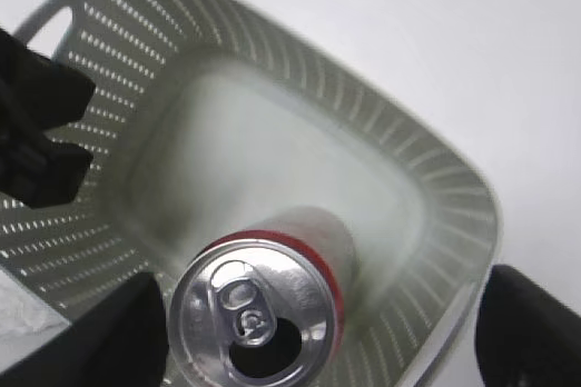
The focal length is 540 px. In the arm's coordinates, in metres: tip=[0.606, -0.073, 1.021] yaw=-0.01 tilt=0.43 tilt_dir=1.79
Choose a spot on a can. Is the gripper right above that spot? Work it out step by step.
Can: at (261, 321)
Going straight down, the gripper lands at: (336, 281)
Gap right in the picture ≈ -0.023 m
Gap up in the picture ≈ -0.012 m
Picture right, in the arm's axes = (cos(yaw), sin(yaw)) = (cos(-0.01), sin(-0.01)) = (1.000, -0.010)
Picture up, in the arm's axes = (-sin(yaw), cos(yaw)) = (0.010, 1.000)
Move = gap right · picture right + gap up · picture up = -0.023 · (1.000, -0.010) + (-0.012) · (0.010, 1.000) = (-0.023, -0.012) m
Goal = tip + move = (0.606, -0.073) + (-0.023, -0.012) = (0.583, -0.085) m
Length of the move = √((-0.023)² + (-0.012)²) = 0.026 m
Lined up (within 0.02 m)? 0.026 ≥ 0.02, so no
